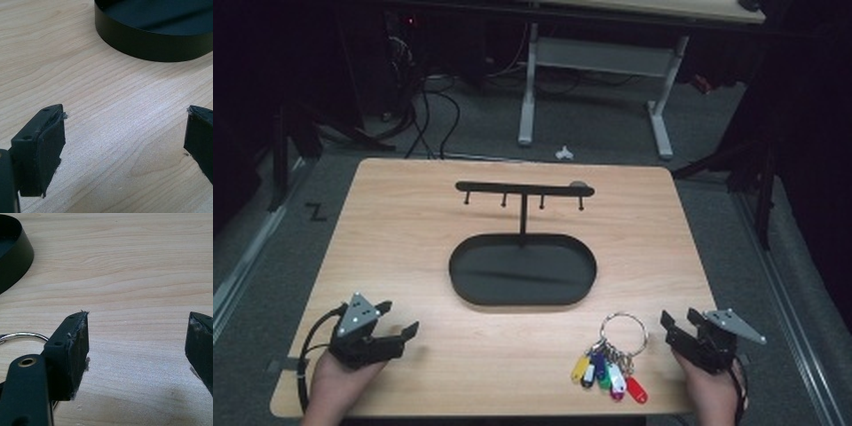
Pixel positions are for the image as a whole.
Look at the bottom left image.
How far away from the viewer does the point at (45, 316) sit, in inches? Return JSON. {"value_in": 7.0}
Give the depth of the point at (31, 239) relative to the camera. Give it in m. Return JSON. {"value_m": 0.283}
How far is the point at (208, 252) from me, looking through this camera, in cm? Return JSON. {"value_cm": 20.3}
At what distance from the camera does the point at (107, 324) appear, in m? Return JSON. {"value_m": 0.161}
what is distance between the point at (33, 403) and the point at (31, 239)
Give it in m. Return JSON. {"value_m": 0.282}
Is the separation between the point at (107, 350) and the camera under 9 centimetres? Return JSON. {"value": false}
